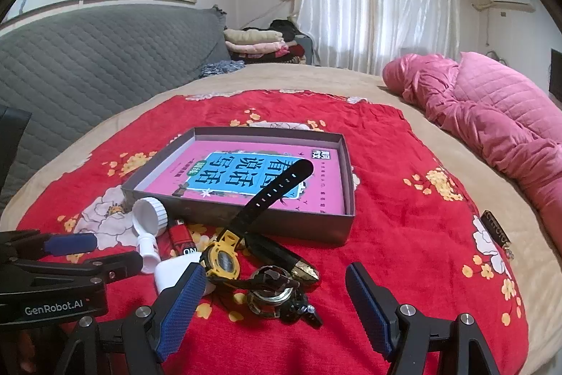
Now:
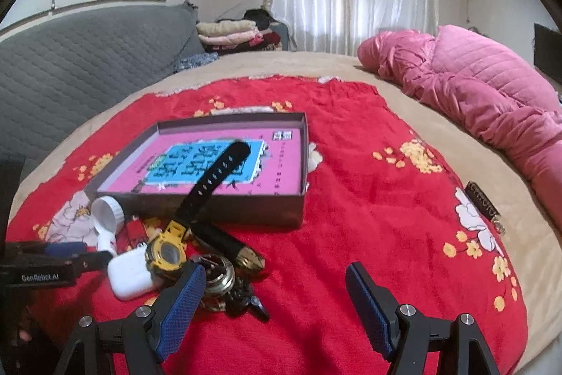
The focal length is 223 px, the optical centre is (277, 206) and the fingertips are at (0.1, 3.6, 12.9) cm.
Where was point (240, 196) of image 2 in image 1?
[288, 211]
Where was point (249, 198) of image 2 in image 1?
[298, 213]
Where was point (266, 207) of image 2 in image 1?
[314, 224]
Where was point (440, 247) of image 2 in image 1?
[459, 268]
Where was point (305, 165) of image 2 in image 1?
[351, 188]
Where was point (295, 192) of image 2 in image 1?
[340, 212]
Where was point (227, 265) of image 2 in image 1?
[288, 276]
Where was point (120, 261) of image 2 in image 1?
[167, 266]
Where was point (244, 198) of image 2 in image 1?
[292, 213]
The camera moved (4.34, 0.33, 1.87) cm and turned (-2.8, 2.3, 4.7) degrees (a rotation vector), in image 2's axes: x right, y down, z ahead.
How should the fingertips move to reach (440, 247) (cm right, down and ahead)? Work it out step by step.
Match in image 1: (459, 268)
Lens distortion: too large to triangulate
Depth by eye ≈ 18.1 cm
Right of the camera ≈ 16.7 cm
Down from the camera ≈ 4.2 cm
Offset = (right, down, depth) - fingertips = (16.7, 4.2, 18.1) - (0.1, 3.6, 12.9) = (16.6, 0.6, 5.2) cm
Between the fingers? no
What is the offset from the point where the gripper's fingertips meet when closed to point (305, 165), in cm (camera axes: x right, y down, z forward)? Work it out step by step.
Match in image 1: (351, 188)
Lens distortion: small
Corrected for the turn = (351, 188) rotated by (2.8, -2.3, -4.7) degrees = (339, 172)
Shift in x = 339 - 305 = 34 px
Pixels from centre = 339 - 277 = 62 px
Depth = (focal length * move right - pixels from centre * move ahead) / shift = (223 * 4.34 - 62 * 1.87) / 34 = (967.82 - 115.94) / 34 = 851.88 / 34 = 25.1 cm
Right of the camera ≈ 3.3 cm
Down from the camera ≈ -4.7 cm
Offset = (right, down, depth) - fingertips = (3.3, -4.7, 25.1) - (0.1, 3.6, 12.9) = (3.2, -8.3, 12.2) cm
Between the fingers? no
